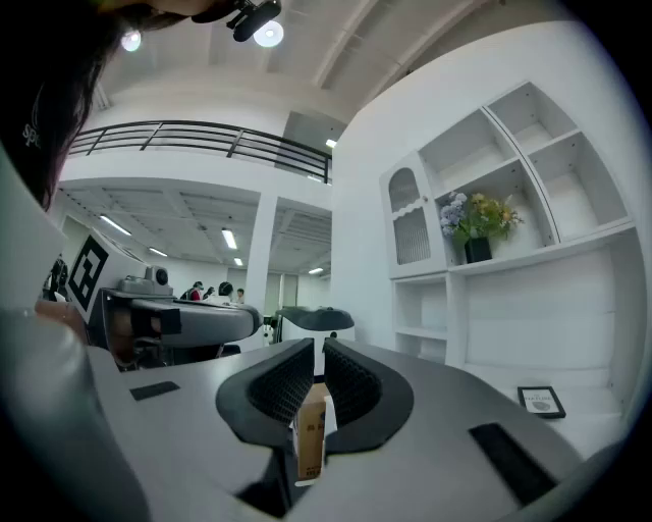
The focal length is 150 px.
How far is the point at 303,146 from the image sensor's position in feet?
7.879

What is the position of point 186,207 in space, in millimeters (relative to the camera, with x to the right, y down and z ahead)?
(-2572, -997, 2197)

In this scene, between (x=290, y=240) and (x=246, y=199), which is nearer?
(x=246, y=199)

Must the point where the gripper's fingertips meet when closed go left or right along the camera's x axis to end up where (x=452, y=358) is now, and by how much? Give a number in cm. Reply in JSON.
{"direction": "right", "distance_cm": 49.3}

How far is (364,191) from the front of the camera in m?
1.474

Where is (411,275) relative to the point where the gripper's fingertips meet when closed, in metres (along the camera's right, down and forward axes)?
(0.396, 0.013, 0.540)

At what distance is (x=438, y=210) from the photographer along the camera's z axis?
21.96 inches

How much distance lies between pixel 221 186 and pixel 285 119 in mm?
2660

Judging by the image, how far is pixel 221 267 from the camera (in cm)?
568.3

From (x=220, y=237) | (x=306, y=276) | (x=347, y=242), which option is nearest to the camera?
(x=347, y=242)

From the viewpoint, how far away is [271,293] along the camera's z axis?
622.2cm

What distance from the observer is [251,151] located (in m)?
1.991

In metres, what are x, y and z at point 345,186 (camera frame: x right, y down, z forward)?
(0.259, -0.962, 1.847)

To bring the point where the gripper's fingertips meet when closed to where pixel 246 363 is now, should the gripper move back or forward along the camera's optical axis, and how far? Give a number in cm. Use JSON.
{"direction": "back", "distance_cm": 4.2}

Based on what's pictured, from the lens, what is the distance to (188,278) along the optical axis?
501.2 cm

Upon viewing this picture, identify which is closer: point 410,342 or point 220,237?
point 410,342

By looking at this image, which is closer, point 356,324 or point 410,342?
point 410,342

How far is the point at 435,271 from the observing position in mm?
540

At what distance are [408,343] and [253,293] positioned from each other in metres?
1.390

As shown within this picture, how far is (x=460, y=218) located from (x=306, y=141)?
4.472 meters

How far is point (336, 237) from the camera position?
1901 millimetres

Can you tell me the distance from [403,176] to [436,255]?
1.542ft

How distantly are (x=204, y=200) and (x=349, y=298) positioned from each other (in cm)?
275.5

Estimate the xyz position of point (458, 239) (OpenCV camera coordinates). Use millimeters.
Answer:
(587, -97, 550)

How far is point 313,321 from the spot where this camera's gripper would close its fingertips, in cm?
92.0

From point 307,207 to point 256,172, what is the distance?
819mm

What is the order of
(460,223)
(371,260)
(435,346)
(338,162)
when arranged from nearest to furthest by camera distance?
(460,223) < (435,346) < (371,260) < (338,162)
